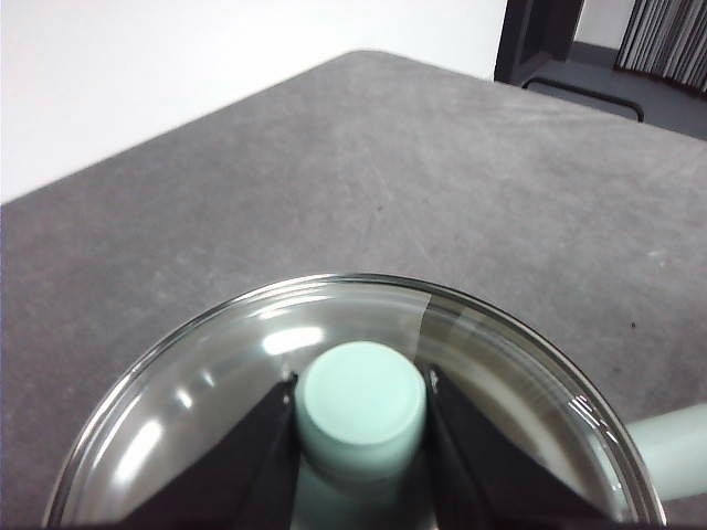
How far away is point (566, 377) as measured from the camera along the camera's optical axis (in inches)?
6.39

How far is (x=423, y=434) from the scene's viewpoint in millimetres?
108

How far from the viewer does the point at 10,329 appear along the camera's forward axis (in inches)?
14.52

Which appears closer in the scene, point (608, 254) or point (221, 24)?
point (608, 254)

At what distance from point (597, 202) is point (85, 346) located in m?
0.484

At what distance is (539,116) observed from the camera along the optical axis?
0.667 m

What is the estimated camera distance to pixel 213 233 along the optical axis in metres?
0.459

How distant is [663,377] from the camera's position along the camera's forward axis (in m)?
0.360

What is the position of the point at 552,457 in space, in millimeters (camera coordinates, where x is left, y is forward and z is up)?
(-59, 155, -59)

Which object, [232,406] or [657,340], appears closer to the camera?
[232,406]

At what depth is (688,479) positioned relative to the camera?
0.608 feet

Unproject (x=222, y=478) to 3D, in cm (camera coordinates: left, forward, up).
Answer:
(2.1, 7.8, -3.3)

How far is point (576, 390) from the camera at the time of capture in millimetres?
160

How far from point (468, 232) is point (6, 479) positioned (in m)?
0.393

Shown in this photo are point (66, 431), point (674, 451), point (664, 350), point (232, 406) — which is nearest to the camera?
point (232, 406)

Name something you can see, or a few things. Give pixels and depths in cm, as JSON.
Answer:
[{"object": "green lid knob", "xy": [362, 400], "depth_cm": 10.6}]

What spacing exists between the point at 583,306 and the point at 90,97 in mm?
506

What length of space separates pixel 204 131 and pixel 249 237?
21.2 cm
